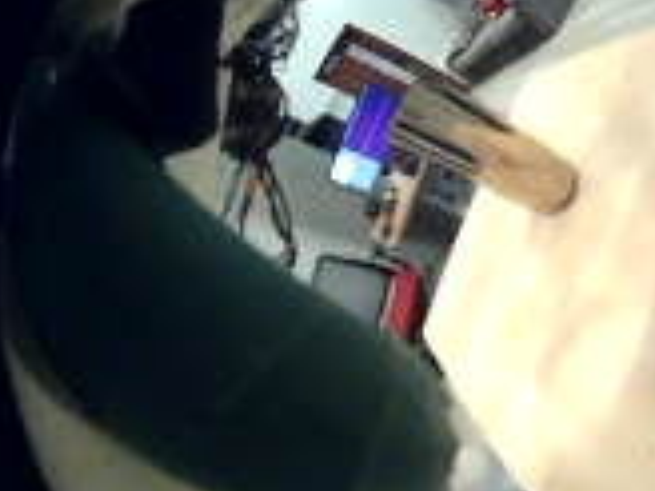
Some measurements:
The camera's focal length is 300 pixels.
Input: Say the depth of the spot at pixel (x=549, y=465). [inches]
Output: 9.7 in
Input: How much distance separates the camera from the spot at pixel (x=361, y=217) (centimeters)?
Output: 250.5 cm
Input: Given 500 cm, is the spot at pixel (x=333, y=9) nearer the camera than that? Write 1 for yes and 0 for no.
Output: 1
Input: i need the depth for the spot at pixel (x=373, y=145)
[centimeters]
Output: 201.5 cm
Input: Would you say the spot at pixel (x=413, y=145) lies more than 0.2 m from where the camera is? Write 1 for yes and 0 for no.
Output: 1
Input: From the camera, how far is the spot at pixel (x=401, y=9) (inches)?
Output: 132.8 in
